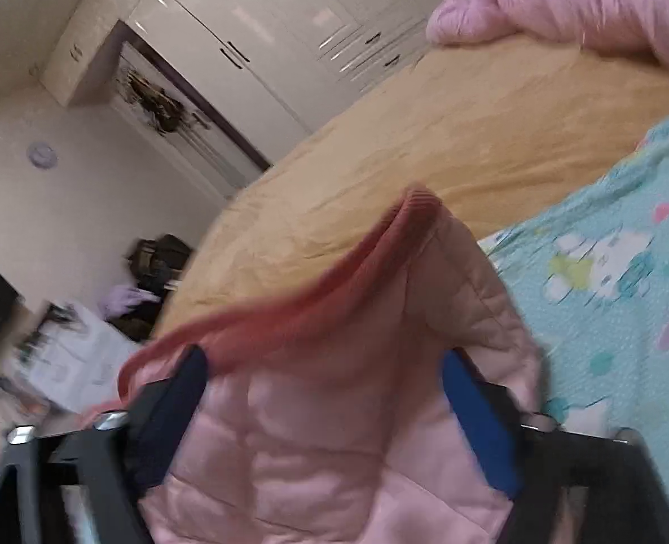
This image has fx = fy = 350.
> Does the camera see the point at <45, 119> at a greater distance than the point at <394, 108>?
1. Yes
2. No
1.
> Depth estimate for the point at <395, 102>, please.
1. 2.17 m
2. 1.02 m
2.
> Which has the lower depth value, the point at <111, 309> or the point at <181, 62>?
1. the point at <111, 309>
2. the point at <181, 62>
1.
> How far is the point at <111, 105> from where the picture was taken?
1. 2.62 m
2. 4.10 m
1.
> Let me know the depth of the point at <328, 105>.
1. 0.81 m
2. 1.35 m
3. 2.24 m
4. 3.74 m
3.
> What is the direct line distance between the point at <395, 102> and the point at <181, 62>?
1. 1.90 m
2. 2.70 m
1.
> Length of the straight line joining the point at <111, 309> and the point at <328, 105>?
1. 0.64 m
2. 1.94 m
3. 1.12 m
2.
